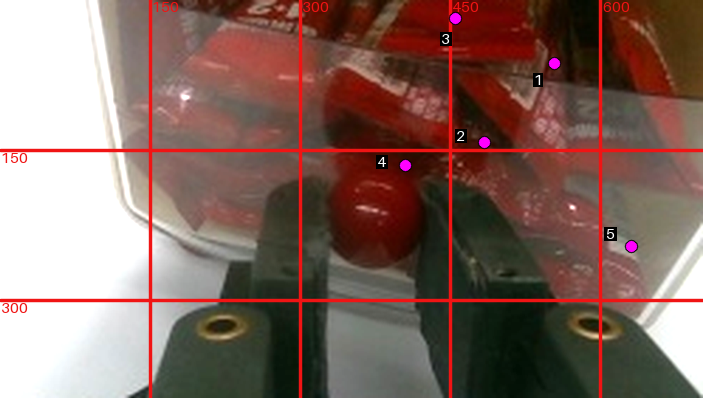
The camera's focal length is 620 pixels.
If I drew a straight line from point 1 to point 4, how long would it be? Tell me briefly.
Approximately 3 cm.
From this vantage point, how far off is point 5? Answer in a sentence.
Point 5 sits about 12 cm away.
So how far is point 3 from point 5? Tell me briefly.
Roughly 6 cm.
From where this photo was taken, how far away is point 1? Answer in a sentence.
It's roughly 9 cm from the lens.
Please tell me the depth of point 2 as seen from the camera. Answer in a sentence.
It's 9 cm away.
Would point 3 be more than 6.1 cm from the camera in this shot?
yes
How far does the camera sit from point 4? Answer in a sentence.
It's 9 cm away.
